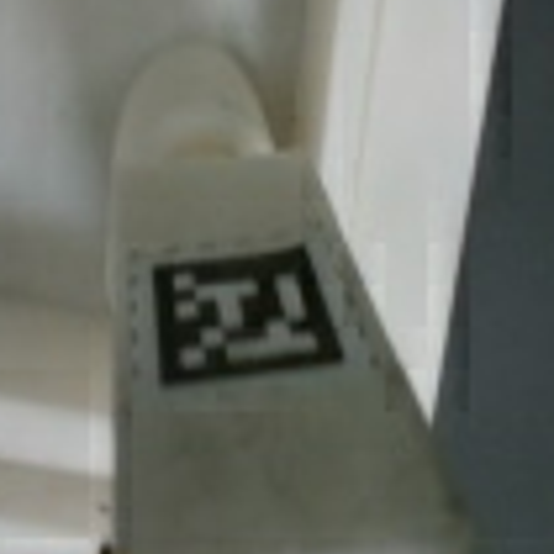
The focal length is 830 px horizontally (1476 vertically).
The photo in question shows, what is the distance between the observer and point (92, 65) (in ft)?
0.55

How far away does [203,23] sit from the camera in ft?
0.55

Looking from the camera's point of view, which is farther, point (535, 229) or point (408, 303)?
point (535, 229)

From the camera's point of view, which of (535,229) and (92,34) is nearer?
(92,34)

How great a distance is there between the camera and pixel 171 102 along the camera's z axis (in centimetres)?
15.2

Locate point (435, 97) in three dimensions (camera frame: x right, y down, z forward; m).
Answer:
(0.028, -0.018, 0.150)

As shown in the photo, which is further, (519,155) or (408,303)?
(519,155)

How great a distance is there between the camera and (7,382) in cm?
15.6

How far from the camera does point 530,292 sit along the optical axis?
0.637ft

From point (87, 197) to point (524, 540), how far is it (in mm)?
115

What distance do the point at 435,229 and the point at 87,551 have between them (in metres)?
0.07

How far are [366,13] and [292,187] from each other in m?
0.04

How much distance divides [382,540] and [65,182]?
4.46 inches

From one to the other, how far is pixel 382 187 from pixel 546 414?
0.235ft

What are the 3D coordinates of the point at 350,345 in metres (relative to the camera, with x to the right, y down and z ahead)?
(0.008, 0.004, 0.090)

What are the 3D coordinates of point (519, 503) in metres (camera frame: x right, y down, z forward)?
(0.058, 0.030, 0.206)

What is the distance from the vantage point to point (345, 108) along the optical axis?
5.83 inches

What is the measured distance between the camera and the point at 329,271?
0.10m

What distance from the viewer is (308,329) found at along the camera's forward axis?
91mm

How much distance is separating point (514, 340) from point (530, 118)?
3.0 centimetres

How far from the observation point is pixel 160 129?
148 millimetres
